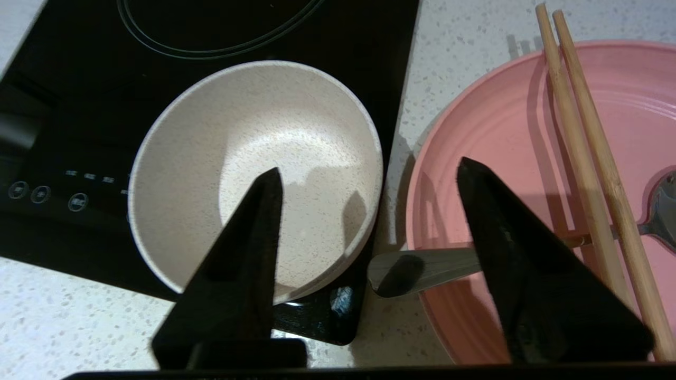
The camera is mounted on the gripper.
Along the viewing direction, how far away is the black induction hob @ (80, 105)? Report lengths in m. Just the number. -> 0.268
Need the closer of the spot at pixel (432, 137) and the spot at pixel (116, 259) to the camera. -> spot at pixel (432, 137)
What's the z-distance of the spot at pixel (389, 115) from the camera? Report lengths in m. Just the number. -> 0.218
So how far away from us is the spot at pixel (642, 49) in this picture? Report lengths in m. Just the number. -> 0.179
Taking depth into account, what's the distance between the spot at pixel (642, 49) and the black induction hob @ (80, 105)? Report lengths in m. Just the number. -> 0.372
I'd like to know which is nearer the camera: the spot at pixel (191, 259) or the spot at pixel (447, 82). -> spot at pixel (191, 259)
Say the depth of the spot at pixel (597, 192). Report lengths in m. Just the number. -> 0.157
